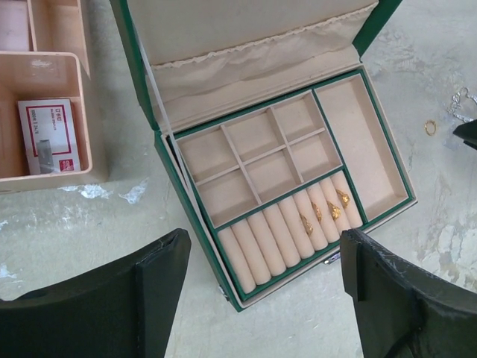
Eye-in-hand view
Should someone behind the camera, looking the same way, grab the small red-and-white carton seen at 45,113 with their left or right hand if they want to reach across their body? Right.
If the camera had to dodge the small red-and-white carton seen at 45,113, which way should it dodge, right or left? Right.
